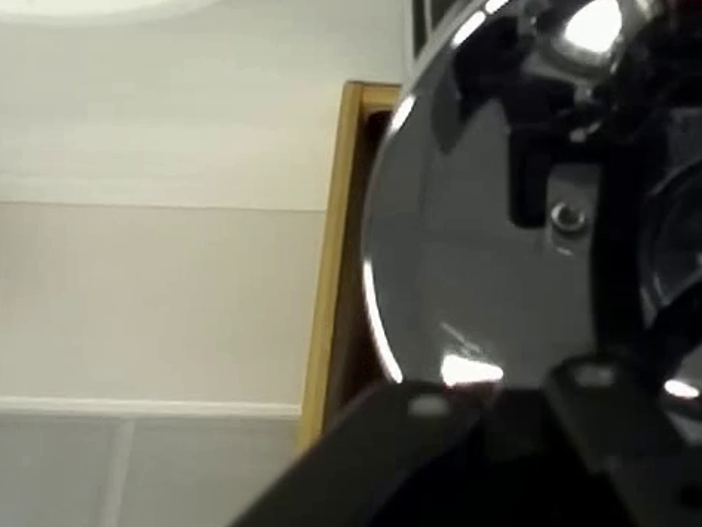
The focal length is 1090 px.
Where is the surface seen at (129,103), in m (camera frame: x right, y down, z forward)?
(-0.092, -0.069, 0.492)

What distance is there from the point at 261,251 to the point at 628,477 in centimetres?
47.9

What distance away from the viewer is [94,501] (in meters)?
0.55

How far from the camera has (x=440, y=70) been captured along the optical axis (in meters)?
0.17

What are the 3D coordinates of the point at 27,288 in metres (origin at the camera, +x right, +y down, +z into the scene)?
(-0.156, 0.011, 0.583)

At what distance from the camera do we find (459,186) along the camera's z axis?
0.588 feet

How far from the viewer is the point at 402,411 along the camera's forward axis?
117 mm

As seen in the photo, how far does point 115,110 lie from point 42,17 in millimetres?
98

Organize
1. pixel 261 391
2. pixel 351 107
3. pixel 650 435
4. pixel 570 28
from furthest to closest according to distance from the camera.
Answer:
pixel 261 391, pixel 351 107, pixel 570 28, pixel 650 435

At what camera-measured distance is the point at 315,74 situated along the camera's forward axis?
449 millimetres

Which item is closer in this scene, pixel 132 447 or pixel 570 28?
pixel 570 28

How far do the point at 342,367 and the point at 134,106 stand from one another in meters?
0.15

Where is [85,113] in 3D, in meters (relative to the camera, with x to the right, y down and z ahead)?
(-0.113, -0.066, 0.505)

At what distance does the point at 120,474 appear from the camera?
0.55 meters

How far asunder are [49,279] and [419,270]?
1.402 feet

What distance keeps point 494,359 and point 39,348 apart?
1.390ft

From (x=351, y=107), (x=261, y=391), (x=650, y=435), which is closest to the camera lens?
(x=650, y=435)

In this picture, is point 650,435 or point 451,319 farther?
point 451,319

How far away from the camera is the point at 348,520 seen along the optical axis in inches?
4.01

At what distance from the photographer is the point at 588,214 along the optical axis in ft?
0.57

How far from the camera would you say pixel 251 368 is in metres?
0.55

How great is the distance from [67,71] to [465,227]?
32.8 cm

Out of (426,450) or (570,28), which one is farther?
(570,28)
